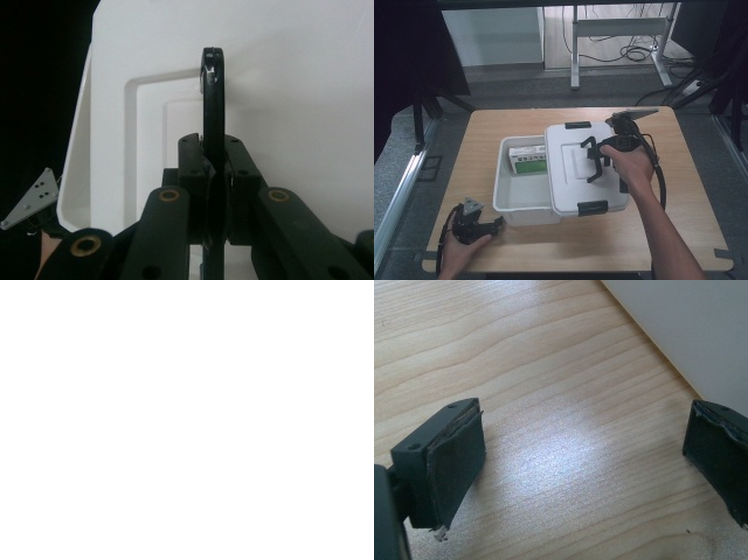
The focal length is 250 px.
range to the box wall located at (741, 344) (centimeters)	11.1
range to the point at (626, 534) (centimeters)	12.0
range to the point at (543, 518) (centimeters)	12.3
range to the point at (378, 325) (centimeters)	16.1
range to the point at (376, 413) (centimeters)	14.1
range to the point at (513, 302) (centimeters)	16.6
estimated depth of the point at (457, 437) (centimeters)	8.6
